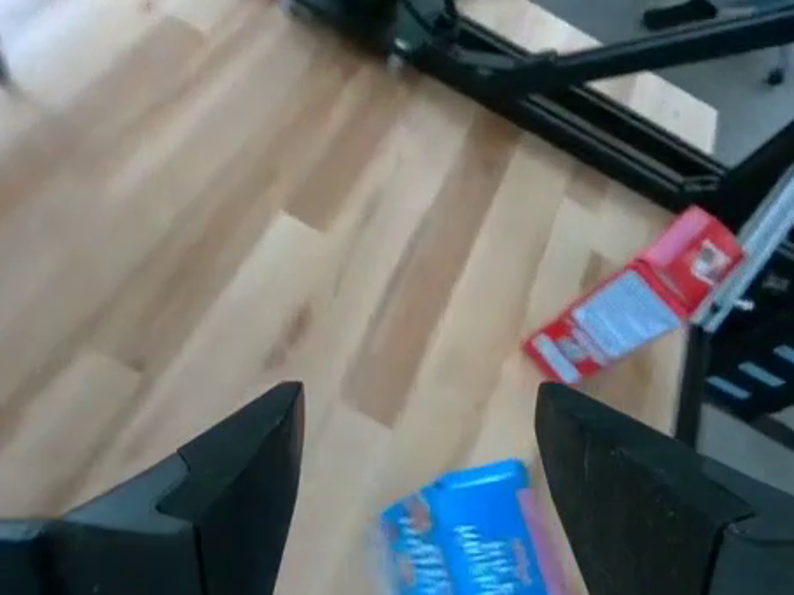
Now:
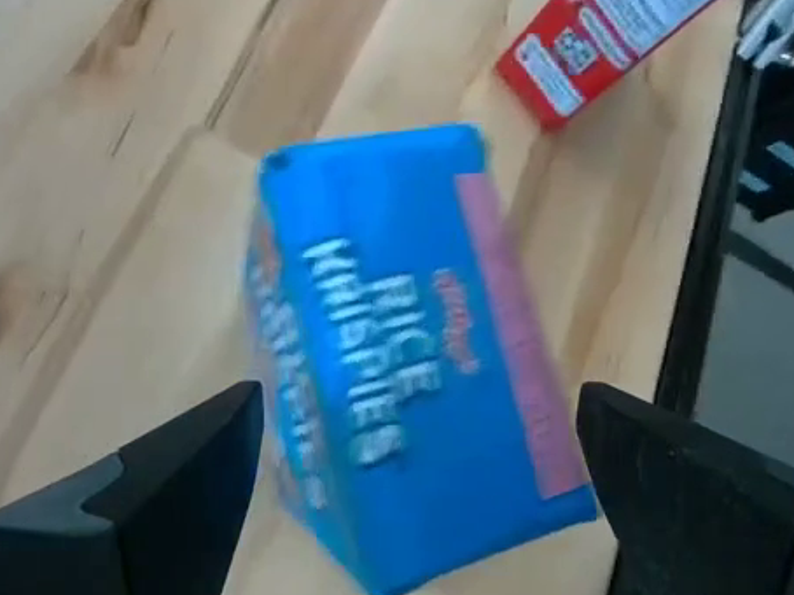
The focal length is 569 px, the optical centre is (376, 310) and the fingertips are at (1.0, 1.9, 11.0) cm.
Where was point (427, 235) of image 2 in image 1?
[508, 521]
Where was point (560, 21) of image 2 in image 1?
[560, 331]
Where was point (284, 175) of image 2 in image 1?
[443, 493]
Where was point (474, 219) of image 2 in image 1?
[527, 513]
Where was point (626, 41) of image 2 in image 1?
[603, 351]
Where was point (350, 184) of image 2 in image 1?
[473, 499]
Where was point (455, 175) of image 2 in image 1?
[516, 490]
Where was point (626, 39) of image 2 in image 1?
[603, 350]
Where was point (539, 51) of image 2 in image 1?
[549, 344]
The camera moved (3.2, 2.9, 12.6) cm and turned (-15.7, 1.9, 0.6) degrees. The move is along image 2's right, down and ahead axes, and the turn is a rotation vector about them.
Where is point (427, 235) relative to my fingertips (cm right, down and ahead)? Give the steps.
In image 1: (508, 521)
Lens distortion: small
Without the rotation = (508, 521) rotated by (15.7, -1.9, -0.6) degrees = (482, 354)
Shift in y = 354 − 235 = 119 px
Pixels from centre = 354 − 310 = 44 px
Depth = (focal length × move down − pixels from centre × move ahead) ÷ shift = (569 × 2.9 − 44 × 12.6) ÷ 119 = (1650.1 − 554.4) ÷ 119 = 1095.7 ÷ 119 = 9.2 cm
Right of the camera = (x − centre x) × depth ÷ focal length = (427 − 376) × 9.2 ÷ 569 = 0.8 cm
Down from the camera = (y − centre y) × depth ÷ focal length = (235 − 310) × 9.2 ÷ 569 = -1.2 cm
From the fingertips = (right, down, depth) − fingertips = (0.8, -1.2, 9.2) − (1.0, 1.9, 11.0) = (-0.2, -3.1, -1.8) cm
Is that point where the fingertips would close? no
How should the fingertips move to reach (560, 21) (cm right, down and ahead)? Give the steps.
In image 1: (560, 331)
Lens distortion: small
Without the rotation = (560, 331) rotated by (15.7, -1.9, -0.6) degrees = (544, 171)
Shift in y = 171 − 21 = 150 px
Pixels from centre = 171 − 310 = -139 px
Depth = (focal length × move down − pixels from centre × move ahead) ÷ shift = (569 × 2.9 − (-139) × 12.6) ÷ 150 = (1650.1 − (-1751.4)) ÷ 150 = 3401.5 ÷ 150 = 22.7 cm
Right of the camera ≈ 7.4 cm
Down from the camera ≈ -11.7 cm
From the fingertips = (right, down, depth) − fingertips = (7.4, -11.7, 22.7) − (1.0, 1.9, 11.0) = (6.4, -13.6, 11.7) cm
Is that point where the fingertips would close? no
